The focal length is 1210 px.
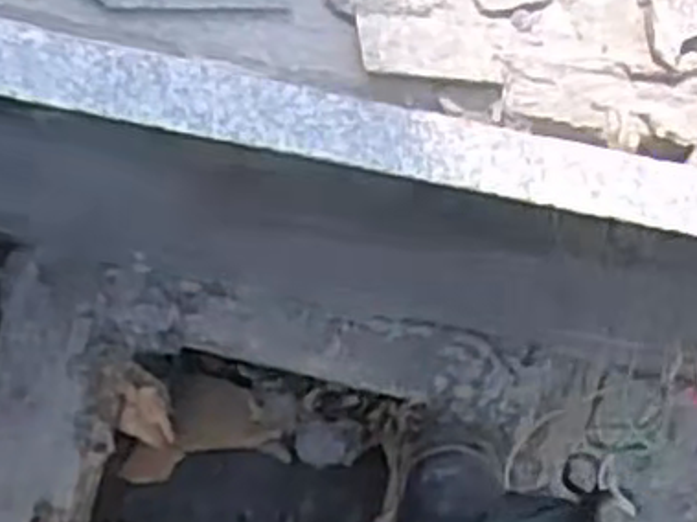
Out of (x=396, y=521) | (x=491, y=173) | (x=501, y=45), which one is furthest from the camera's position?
(x=396, y=521)

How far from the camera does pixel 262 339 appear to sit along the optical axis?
1.135m

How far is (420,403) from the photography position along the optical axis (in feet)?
3.687

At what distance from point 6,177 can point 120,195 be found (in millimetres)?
99

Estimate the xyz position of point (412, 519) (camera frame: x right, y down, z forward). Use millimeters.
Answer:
(57, 223, 1058)

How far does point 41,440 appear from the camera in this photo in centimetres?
113.1

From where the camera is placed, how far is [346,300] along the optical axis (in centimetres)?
112.5

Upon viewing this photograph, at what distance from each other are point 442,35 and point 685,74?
7.4 centimetres

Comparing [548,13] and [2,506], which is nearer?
[548,13]

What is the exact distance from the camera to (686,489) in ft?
4.588

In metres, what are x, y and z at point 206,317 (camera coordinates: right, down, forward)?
(-0.127, 0.051, 1.131)

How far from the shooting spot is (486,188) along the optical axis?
0.291m

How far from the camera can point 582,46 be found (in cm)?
35.7

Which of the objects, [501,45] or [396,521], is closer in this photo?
[501,45]

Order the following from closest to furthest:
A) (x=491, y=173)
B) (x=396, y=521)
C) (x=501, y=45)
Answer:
(x=491, y=173) → (x=501, y=45) → (x=396, y=521)

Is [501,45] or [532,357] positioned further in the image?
[532,357]

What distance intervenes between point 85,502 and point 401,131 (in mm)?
905

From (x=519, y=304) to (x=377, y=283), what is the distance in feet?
0.430

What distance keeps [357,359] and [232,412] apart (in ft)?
0.698

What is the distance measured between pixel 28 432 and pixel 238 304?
0.708 ft

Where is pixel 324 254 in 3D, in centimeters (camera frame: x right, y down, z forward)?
(-2.1, -0.6, 112.0)

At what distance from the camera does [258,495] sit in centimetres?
120.5

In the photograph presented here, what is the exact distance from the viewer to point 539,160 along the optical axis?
293mm
